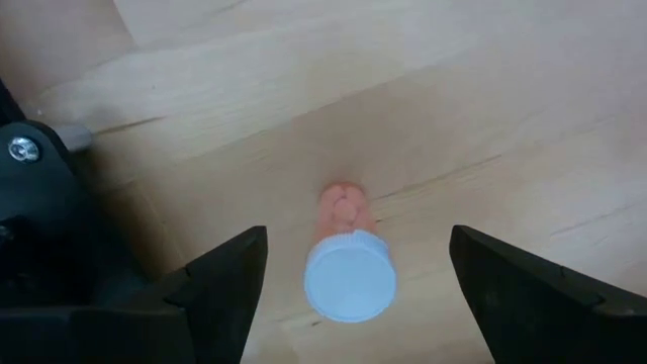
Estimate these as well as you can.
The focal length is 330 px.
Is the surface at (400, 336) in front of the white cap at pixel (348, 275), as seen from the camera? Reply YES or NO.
NO

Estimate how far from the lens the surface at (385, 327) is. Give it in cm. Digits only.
17.4

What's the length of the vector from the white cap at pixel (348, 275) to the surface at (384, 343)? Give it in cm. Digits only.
10.9

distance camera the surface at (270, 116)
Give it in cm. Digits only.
13.9

